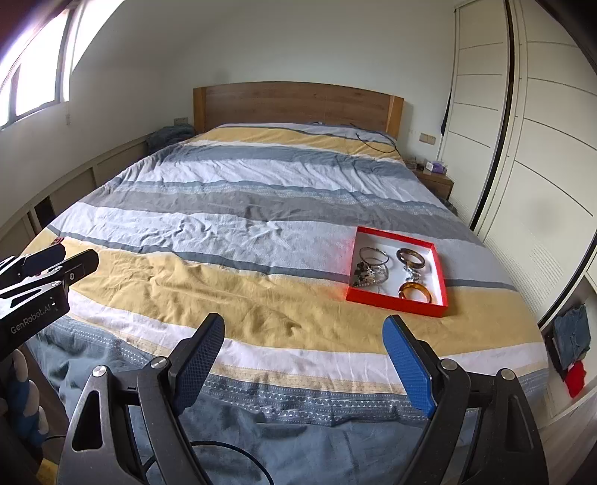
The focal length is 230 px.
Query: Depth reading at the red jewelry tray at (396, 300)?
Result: Approx. 15.2 inches.
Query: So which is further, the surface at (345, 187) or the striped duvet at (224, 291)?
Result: The surface at (345, 187).
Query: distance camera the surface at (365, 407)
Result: Approx. 9.6 inches.
